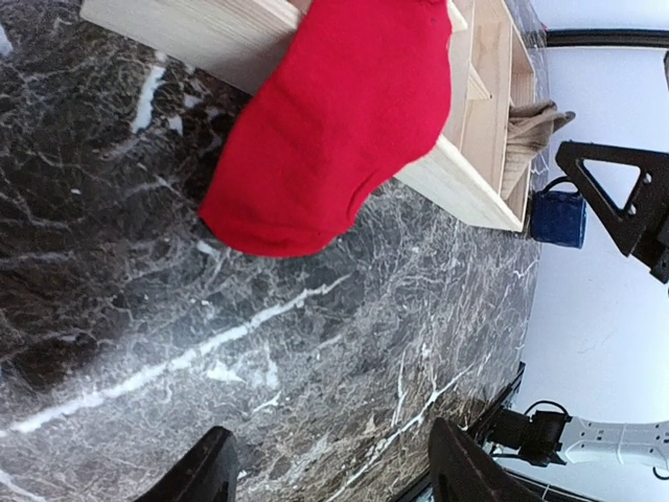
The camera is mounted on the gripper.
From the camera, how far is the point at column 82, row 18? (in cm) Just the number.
8.3
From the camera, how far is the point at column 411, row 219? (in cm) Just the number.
23.7
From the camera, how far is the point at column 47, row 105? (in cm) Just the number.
8.3
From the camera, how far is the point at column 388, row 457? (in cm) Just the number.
27.6
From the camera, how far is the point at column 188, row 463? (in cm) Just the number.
6.5
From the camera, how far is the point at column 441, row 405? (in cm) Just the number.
33.9
